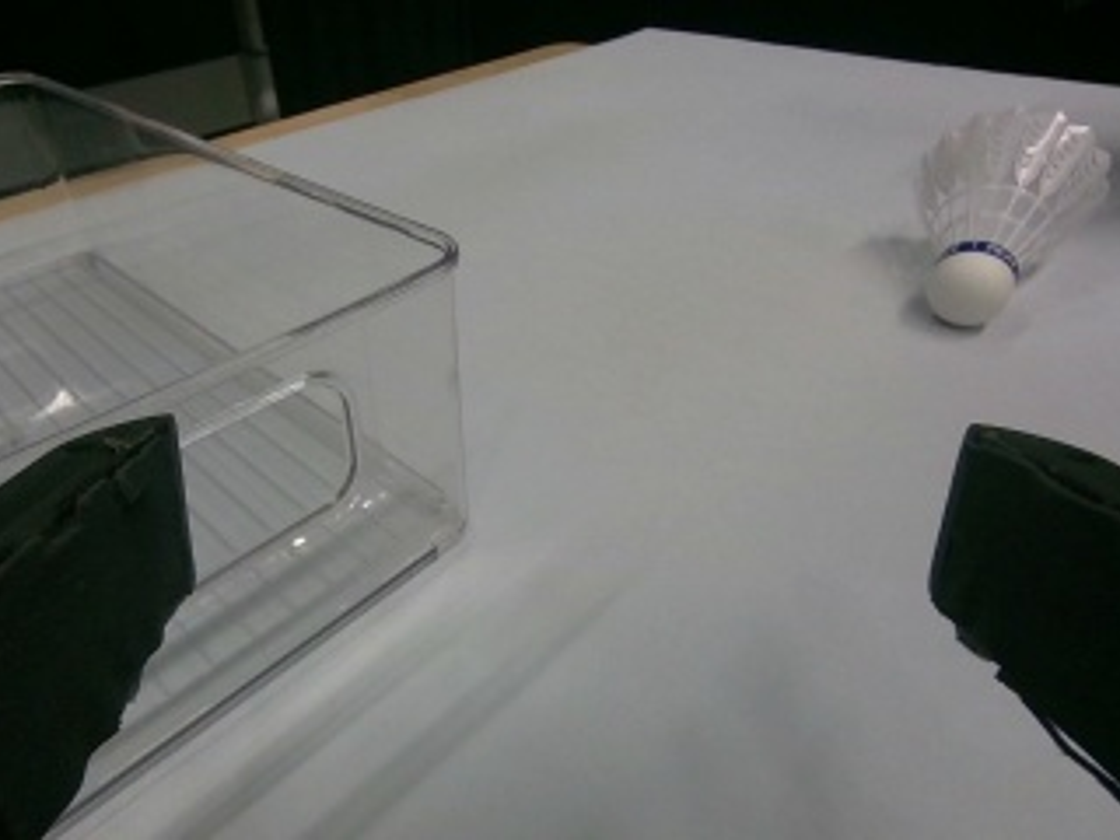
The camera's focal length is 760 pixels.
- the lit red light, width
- Not in view.
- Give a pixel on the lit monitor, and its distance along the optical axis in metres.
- No lit monitor visible.
